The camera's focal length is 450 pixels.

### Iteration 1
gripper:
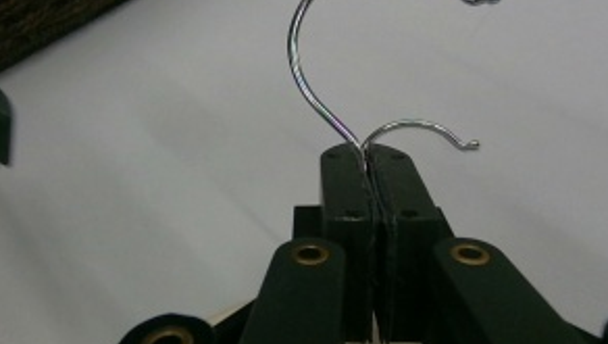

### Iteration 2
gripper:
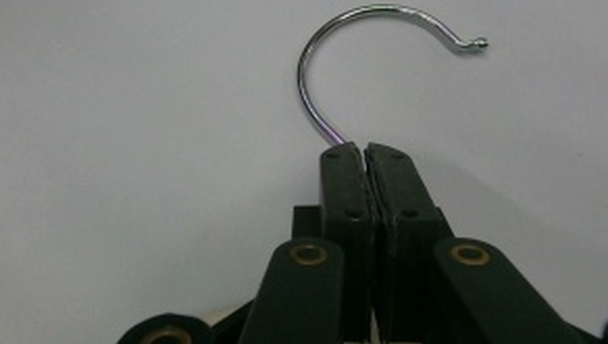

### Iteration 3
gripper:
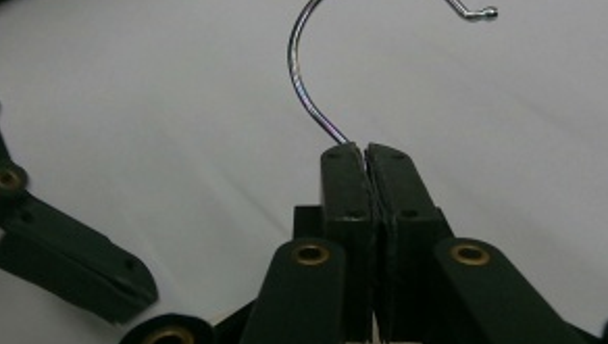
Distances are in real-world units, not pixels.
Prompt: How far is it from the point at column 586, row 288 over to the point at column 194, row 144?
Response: 0.156 meters

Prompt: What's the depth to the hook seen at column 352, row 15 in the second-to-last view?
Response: 0.131 meters

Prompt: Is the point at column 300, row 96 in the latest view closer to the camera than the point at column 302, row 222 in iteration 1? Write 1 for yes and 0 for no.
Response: 0

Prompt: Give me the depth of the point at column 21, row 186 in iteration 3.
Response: 0.112 meters

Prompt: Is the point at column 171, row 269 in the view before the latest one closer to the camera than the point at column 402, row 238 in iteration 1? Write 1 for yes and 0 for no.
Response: 0

